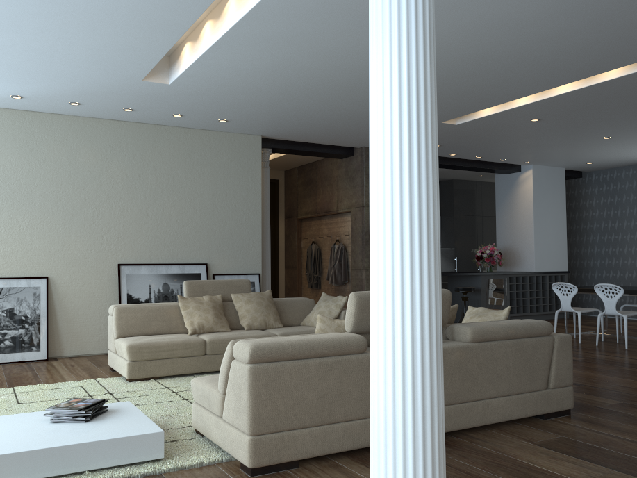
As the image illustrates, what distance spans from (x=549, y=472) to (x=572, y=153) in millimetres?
8374

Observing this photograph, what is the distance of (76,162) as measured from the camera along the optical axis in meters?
7.77

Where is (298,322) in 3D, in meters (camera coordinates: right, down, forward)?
(-0.24, 0.99, 7.29)

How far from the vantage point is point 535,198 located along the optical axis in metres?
11.7

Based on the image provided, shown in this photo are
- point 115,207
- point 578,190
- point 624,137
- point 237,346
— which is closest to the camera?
point 237,346

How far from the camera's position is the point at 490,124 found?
27.2 ft

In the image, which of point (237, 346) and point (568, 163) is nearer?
point (237, 346)

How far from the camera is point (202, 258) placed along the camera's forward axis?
8.50m

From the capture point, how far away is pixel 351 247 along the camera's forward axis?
10140 mm

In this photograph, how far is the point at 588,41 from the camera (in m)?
5.18

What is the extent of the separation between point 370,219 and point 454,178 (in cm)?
1251

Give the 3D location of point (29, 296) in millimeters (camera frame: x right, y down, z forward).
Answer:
(-3431, 680, 7411)

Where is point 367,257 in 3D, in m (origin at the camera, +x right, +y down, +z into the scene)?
(0.79, 0.29, 9.82)

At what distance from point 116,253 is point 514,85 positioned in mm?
5227

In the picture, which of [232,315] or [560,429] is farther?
[232,315]

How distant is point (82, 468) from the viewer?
3293 mm

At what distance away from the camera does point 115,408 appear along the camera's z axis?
408 cm

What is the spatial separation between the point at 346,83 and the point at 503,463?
4207 millimetres

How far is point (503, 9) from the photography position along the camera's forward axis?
4.52 m

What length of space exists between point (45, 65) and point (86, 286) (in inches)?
117

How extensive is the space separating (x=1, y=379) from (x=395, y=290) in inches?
233

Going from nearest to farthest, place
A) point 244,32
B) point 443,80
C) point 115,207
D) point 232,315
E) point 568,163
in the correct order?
1. point 244,32
2. point 443,80
3. point 232,315
4. point 115,207
5. point 568,163

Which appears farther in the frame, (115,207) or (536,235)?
(536,235)
